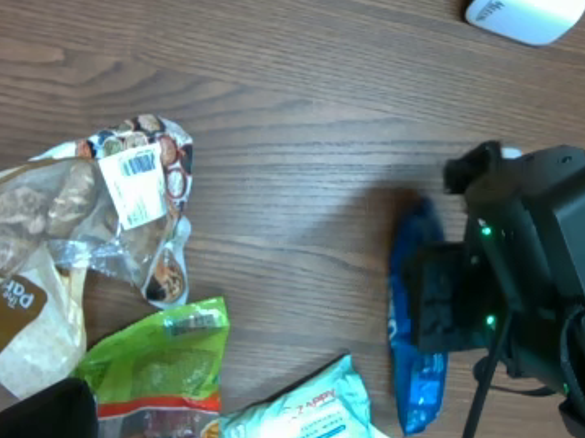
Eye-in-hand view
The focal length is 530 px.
Input: Work out how far the point at (494, 178) is from the camera's viewpoint. Give it in millimetres.
Output: 238 millimetres.
Input: Estimate depth: the point at (447, 380). Give it in millimetres.
Output: 449 millimetres.
Input: How much farther from the camera is the point at (382, 157) than the point at (580, 394), in millimetres?
Output: 244 millimetres.
Input: Could you work out the distance between the point at (580, 394) and the point at (494, 178), in millimetres?
Output: 101 millimetres.
Input: Relative to the camera, is the point at (8, 204) nearer than the point at (238, 150)?
Output: Yes.
